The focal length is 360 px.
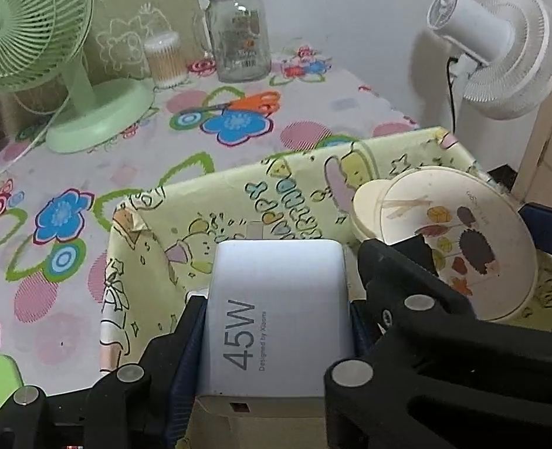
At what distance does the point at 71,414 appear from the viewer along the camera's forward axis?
0.07m

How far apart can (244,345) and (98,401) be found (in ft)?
0.15

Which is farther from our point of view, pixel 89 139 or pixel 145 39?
pixel 145 39

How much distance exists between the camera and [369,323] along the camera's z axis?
97 millimetres

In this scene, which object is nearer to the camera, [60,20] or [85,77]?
[60,20]

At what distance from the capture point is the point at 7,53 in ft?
0.87

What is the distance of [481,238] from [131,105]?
0.45 meters

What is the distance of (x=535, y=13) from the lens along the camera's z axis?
17.51 inches

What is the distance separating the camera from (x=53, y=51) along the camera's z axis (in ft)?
0.97

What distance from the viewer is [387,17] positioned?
2.038 ft

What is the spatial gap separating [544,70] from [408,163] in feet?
1.68

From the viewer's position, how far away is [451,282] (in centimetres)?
11.3

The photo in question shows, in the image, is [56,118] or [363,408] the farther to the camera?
[56,118]

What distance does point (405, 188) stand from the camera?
0.14m

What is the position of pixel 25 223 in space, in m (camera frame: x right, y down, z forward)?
(-0.276, 0.002, 0.330)

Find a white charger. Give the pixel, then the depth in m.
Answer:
[278, 313], 0.104 m

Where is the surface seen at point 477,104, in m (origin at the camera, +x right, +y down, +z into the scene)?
(0.398, -0.233, 0.606)

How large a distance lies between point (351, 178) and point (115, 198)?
24.5 centimetres

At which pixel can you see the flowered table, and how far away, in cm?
(166, 131), 41.0 cm
